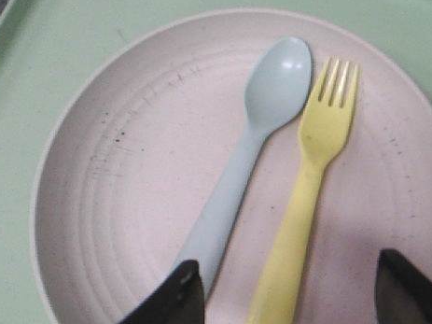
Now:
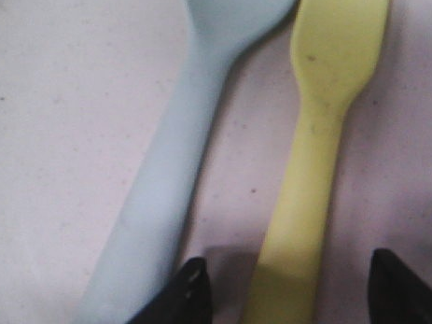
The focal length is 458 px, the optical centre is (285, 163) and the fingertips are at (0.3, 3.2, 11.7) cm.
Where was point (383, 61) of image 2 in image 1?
[349, 141]
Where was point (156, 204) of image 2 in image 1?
[220, 209]
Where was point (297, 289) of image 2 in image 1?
[295, 260]
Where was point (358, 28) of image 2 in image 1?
[335, 123]
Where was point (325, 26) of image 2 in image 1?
[317, 121]
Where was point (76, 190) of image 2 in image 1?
[177, 201]
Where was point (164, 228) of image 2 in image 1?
[224, 223]
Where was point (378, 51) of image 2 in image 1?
[345, 136]
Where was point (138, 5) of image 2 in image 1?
[219, 105]
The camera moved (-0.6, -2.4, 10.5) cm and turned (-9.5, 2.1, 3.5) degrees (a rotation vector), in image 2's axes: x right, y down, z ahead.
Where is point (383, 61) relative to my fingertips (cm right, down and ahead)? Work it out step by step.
Match in image 1: (349, 141)
Lens distortion: small
Without the rotation = (349, 141) rotated by (9.5, -2.1, -3.5) degrees = (329, 60)
Disparity in x = 329 - 383 = -54 px
Pixels from centre = 329 - 285 = 44 px
Depth = (focal length * move right - pixels from centre * move ahead) / disparity = (458 * (-0.6) - 44 * 10.5) / (-54) = (-274.8 - 462) / (-54) = -736.8 / (-54) = 13.6 cm
Right of the camera = (x - centre x) * depth / focal length = (383 - 285) * 13.6 / 458 = 2.9 cm
Down from the camera = (y - centre y) * depth / focal length = (61 - 163) * 13.6 / 458 = -3.0 cm
From the fingertips = (right, down, depth) - fingertips = (2.9, -3.0, 13.6) - (0.3, 3.2, 11.7) = (2.6, -6.2, 1.9) cm
Between the fingers? no
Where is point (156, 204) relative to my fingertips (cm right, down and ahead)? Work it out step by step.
Match in image 1: (220, 209)
Lens distortion: small
Without the rotation = (220, 209) rotated by (9.5, -2.1, -3.5) degrees = (204, 137)
Disparity in y = 137 - 204 = -67 px
Pixels from centre = 137 - 163 = -26 px
Depth = (focal length * move down - pixels from centre * move ahead) / disparity = (458 * (-2.4) - (-26) * 10.5) / (-67) = (-1099.2 - (-273)) / (-67) = -826.2 / (-67) = 12.3 cm
Right of the camera = (x - centre x) * depth / focal length = (156 - 285) * 12.3 / 458 = -3.5 cm
Down from the camera = (y - centre y) * depth / focal length = (204 - 163) * 12.3 / 458 = 1.1 cm
From the fingertips = (right, down, depth) - fingertips = (-3.5, 1.1, 12.3) - (0.3, 3.2, 11.7) = (-3.8, -2.1, 0.6) cm
Between the fingers? no
